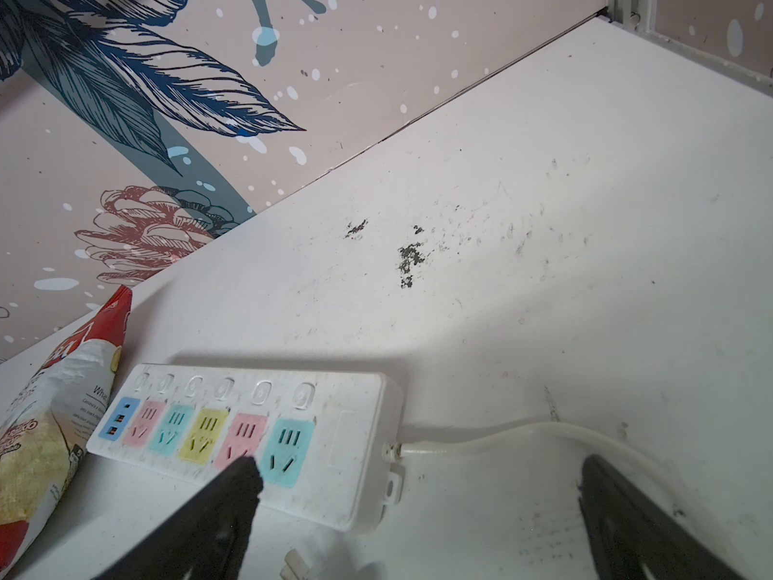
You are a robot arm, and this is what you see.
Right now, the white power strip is 24.7 centimeters from the gripper tips.
